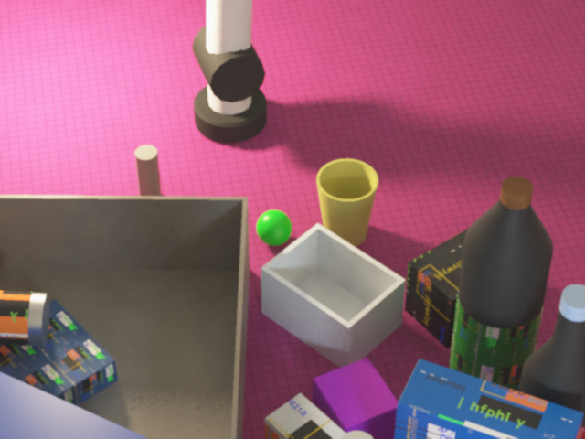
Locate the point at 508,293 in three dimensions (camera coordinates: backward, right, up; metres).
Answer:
(-1.438, 0.212, -0.072)

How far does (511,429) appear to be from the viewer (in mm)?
1316

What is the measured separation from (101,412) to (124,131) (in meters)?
0.463

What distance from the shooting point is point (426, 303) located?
1650 millimetres

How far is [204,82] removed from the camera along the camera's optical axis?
199.0 cm

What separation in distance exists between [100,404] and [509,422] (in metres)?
0.492

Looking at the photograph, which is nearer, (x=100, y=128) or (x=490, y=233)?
(x=490, y=233)

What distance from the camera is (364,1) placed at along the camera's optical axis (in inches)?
83.46

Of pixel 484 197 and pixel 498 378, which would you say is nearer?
pixel 498 378

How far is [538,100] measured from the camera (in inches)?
77.35

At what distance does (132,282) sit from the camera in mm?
1727

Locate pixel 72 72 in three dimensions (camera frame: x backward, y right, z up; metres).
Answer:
(-2.005, -0.301, 0.201)

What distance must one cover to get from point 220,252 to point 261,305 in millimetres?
84

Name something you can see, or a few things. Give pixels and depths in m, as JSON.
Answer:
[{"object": "cylinder", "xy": [148, 171], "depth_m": 1.783}, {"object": "bottle", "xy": [502, 288], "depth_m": 1.435}]

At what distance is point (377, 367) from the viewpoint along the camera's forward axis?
1640mm

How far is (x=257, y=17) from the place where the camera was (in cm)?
209.2

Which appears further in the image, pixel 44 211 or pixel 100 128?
pixel 100 128

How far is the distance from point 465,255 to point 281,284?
260 mm
